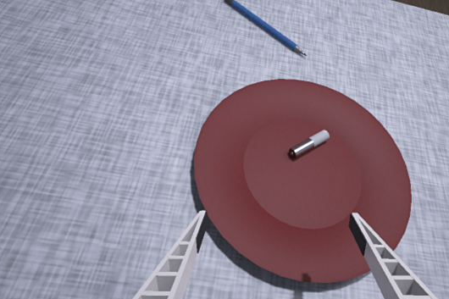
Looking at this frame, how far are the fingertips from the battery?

12 centimetres

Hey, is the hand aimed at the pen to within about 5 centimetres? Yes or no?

No

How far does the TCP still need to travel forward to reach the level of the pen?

24 centimetres

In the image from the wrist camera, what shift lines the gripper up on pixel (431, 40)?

Right 24 centimetres and up 11 centimetres

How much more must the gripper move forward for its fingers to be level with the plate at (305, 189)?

9 centimetres

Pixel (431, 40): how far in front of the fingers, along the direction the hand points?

31 centimetres

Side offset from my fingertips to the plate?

Right 3 centimetres

